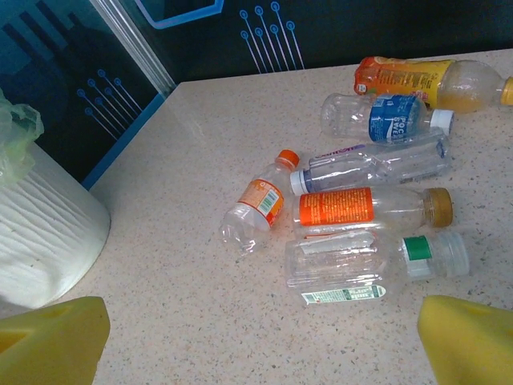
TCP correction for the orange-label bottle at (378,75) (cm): right 16.8, then up 2.9
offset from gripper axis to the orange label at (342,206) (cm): right 8.6, then down 8.2
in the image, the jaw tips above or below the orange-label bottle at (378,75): below
